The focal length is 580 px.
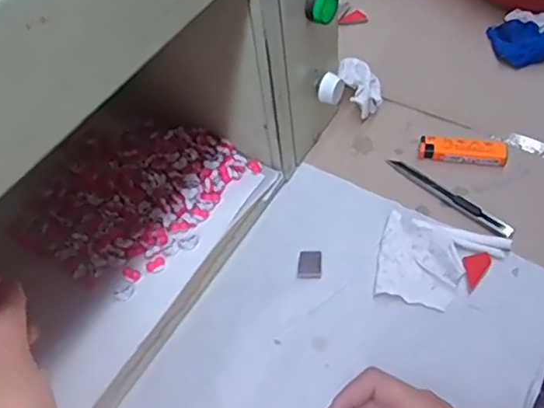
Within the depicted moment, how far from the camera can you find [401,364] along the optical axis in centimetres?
42.0

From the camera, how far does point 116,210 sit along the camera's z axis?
492 millimetres

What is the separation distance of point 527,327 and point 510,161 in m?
0.17

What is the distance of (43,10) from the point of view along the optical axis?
0.26 metres

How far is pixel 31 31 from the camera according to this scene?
0.25m

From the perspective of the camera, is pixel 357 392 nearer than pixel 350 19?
Yes

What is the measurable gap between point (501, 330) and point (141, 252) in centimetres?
29.0

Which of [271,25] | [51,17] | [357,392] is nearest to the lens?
[51,17]

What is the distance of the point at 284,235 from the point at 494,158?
20.6cm

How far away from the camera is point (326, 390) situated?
41.4 centimetres

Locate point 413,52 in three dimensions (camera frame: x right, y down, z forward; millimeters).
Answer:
(207, -219, 841)

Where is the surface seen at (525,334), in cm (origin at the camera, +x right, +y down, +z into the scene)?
(19.6, 10.1, 42.6)

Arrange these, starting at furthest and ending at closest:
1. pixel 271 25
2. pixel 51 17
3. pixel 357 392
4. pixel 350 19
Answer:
pixel 350 19
pixel 271 25
pixel 357 392
pixel 51 17

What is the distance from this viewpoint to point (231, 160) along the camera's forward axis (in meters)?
0.52

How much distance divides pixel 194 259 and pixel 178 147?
105 millimetres

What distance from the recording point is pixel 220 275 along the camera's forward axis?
1.541 feet

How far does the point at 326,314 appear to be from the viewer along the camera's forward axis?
0.45 meters

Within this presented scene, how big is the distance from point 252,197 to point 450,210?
17.3 cm

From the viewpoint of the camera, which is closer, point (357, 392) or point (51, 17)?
point (51, 17)

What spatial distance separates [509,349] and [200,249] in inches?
10.03

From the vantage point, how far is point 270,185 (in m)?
0.52

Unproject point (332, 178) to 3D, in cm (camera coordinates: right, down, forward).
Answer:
(5.6, -2.3, 53.5)

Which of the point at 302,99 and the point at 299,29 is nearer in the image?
the point at 299,29
